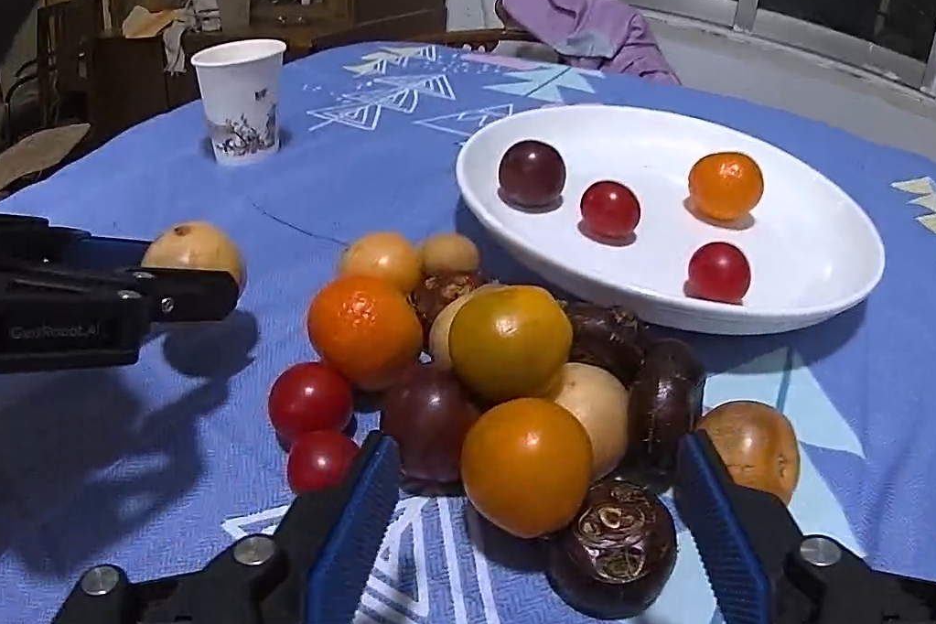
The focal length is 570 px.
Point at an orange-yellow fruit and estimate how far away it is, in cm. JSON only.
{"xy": [194, 245], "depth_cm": 18.4}
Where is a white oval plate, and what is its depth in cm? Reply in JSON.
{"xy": [813, 249], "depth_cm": 32.0}
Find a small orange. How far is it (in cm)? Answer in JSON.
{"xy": [366, 331], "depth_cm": 18.6}
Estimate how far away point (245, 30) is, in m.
1.101
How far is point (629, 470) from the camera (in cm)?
19.1
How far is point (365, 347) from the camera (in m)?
0.186
